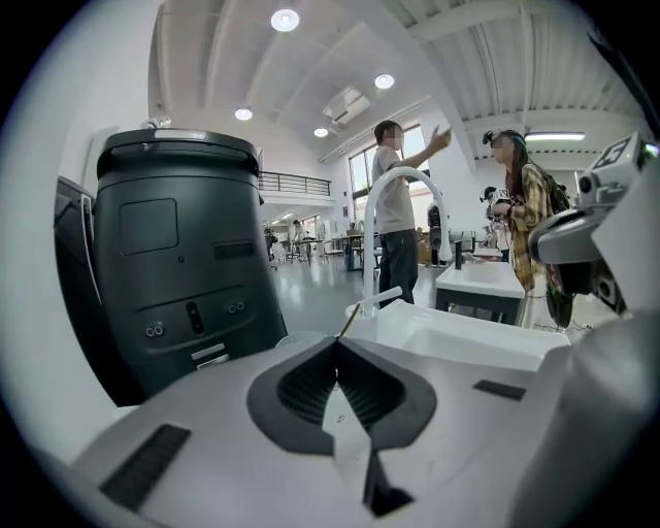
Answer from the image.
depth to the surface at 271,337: 48.7 centimeters
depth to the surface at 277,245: 521.0 centimeters
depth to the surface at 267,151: 451.2 centimeters
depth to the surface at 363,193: 556.0 centimeters
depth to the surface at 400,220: 93.1 centimeters
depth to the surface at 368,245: 23.3 centimeters
